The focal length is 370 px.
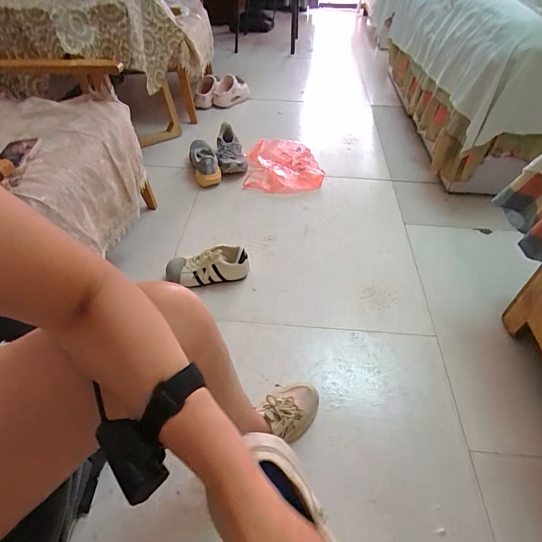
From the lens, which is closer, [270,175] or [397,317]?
[397,317]

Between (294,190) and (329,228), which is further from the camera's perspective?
(294,190)

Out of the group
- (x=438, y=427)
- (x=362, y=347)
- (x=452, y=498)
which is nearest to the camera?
(x=452, y=498)

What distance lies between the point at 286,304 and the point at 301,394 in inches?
11.53

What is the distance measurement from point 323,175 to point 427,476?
105.3 centimetres

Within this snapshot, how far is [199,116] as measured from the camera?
1.91 m

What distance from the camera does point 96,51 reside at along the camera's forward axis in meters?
1.14

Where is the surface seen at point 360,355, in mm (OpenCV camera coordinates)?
(231, 218, 945)

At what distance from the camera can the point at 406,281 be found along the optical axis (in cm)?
111.0

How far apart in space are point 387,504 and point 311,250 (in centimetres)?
71.7

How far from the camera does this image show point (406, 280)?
111.1 centimetres

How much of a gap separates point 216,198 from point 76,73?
57.4 cm

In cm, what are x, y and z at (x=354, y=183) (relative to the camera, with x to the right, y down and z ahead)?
(32.5, -34.0, 142.1)

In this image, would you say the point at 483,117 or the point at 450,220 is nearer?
the point at 483,117

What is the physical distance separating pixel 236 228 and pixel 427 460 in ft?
2.86

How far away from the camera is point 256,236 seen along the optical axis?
1.25m

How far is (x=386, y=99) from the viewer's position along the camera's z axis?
1.91 metres

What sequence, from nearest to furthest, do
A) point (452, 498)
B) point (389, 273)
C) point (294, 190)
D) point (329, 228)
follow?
point (452, 498) → point (389, 273) → point (329, 228) → point (294, 190)

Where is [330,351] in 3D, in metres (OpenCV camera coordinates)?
(0.155, 0.210, 0.952)

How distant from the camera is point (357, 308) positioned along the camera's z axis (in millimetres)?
1049

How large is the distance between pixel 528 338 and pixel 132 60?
1478mm

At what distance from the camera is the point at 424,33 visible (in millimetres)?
1437

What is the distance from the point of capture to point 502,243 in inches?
47.73
